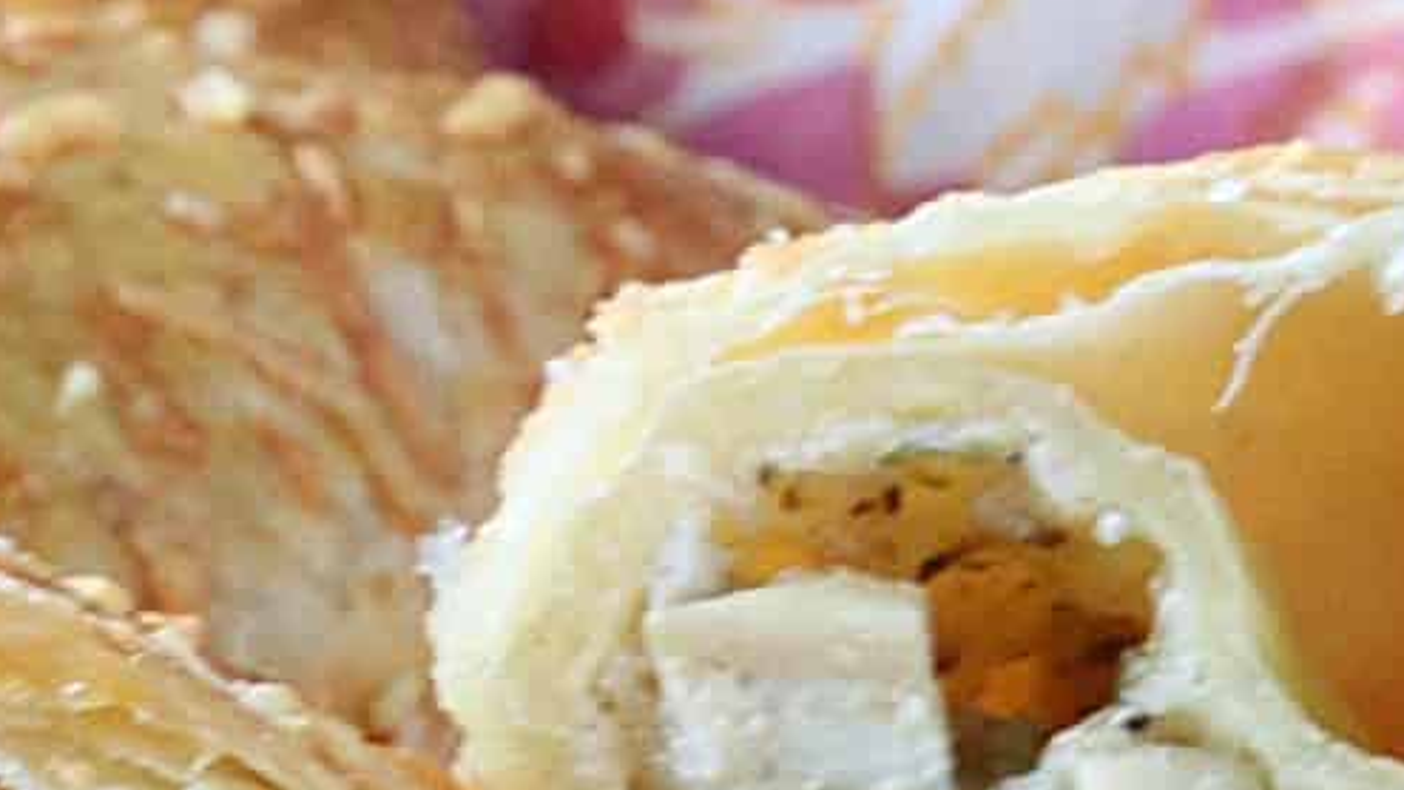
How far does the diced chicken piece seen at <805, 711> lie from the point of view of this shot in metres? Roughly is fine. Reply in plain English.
0.27m or so.
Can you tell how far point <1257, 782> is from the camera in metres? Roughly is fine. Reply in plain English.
About 0.27m from the camera.
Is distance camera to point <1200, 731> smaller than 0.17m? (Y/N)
N
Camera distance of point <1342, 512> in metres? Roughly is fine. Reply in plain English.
Approximately 0.27m.
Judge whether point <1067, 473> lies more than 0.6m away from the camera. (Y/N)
N
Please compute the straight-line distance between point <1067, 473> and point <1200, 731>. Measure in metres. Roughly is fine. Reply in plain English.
About 0.01m apart.
